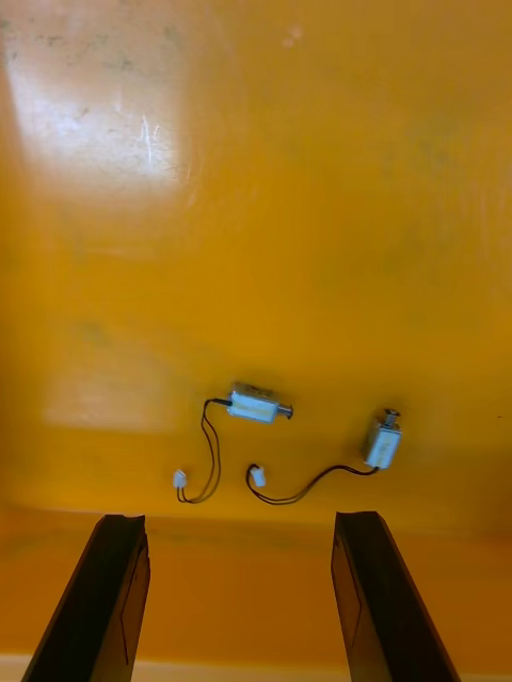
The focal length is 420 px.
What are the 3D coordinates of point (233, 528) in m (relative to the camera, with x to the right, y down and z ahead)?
(-0.006, 0.100, 0.212)

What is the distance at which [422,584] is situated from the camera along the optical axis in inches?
7.62

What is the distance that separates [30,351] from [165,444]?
0.074 metres

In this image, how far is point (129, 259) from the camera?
16.7 centimetres

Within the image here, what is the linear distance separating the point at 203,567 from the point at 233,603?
0.072ft

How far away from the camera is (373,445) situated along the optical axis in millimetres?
189

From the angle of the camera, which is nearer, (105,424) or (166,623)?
(166,623)

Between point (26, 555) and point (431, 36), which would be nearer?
point (431, 36)

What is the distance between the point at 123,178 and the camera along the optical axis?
156 millimetres

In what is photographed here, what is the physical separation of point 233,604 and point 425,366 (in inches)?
5.21

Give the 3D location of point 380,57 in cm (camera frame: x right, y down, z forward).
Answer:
(4.6, -9.5, 14.3)

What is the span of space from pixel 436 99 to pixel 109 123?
4.62 inches

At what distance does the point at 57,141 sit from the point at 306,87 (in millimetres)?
92

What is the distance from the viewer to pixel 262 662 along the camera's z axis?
157 mm

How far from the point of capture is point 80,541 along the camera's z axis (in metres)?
0.199

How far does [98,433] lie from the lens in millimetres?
195

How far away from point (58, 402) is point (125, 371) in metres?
0.036

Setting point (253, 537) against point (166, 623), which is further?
point (253, 537)

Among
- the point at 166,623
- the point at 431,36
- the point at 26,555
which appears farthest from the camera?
the point at 26,555

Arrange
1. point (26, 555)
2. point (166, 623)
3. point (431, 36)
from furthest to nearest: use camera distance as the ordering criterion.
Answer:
point (26, 555), point (166, 623), point (431, 36)

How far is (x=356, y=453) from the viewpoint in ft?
0.658

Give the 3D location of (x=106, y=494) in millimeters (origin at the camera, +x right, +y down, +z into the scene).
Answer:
(-70, 82, 208)

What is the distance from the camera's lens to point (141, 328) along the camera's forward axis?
0.177m
